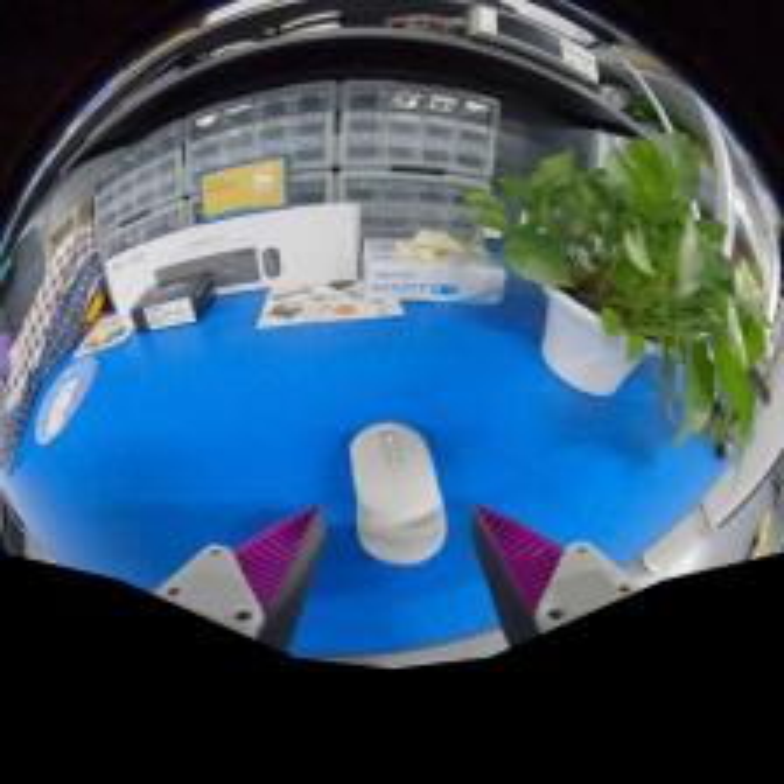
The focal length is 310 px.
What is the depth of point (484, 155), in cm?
41.2
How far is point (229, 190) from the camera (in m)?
0.34
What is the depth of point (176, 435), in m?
0.25
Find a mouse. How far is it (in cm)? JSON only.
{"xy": [400, 519], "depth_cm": 18.2}
